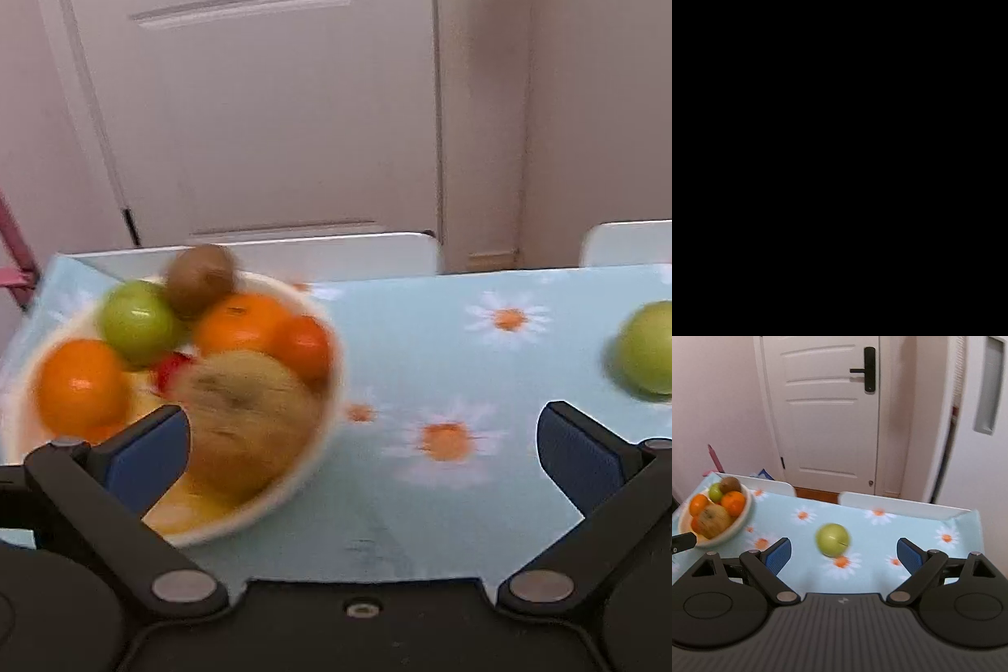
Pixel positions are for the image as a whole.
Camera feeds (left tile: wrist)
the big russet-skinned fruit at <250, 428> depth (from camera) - 25.6 cm.
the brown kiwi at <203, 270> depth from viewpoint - 32.8 cm.
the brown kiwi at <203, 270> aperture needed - 4.7 cm.
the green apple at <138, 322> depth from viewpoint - 34.0 cm.
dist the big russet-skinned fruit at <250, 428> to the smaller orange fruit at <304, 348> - 6.1 cm.
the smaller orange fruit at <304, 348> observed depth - 30.6 cm.
